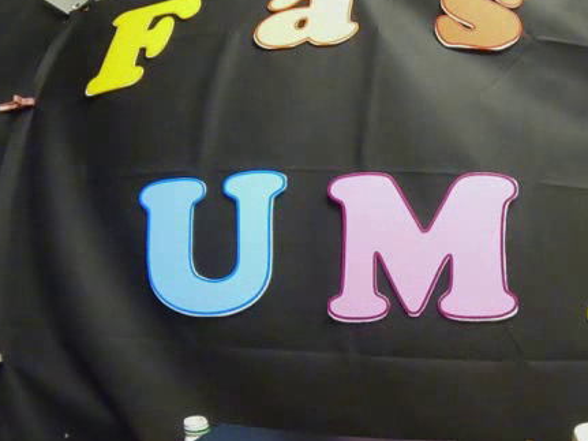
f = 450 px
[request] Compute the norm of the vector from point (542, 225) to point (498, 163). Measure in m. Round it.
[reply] Close to 0.17 m.
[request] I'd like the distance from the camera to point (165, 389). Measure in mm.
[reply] Depth: 887 mm.
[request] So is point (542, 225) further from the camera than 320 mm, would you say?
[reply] yep
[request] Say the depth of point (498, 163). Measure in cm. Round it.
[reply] 80 cm.
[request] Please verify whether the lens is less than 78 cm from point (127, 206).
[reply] nope
